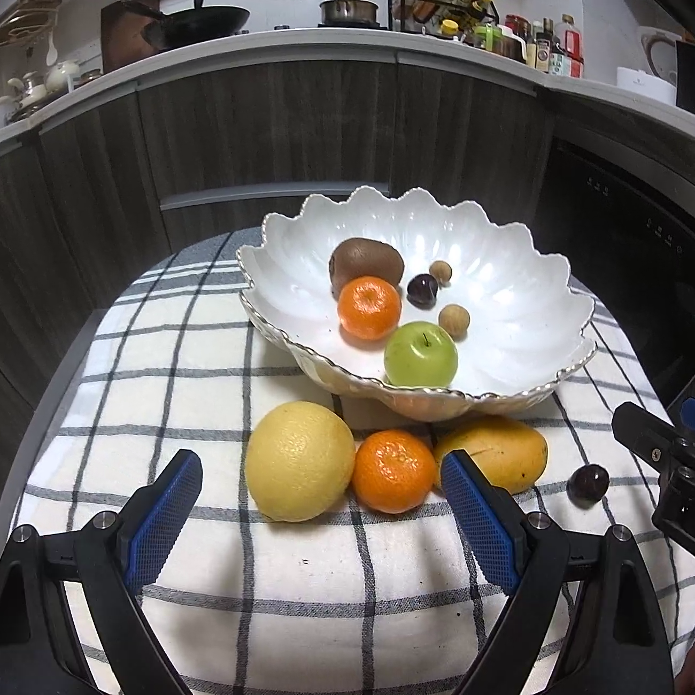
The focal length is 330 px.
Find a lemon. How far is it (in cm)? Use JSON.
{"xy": [299, 459], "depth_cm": 14.4}
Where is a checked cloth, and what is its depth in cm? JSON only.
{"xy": [356, 599], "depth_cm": 13.5}
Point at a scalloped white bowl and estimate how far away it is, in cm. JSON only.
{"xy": [525, 341], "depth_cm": 23.9}
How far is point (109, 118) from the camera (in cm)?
50.6
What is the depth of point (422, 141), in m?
0.607
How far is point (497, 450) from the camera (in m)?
0.158
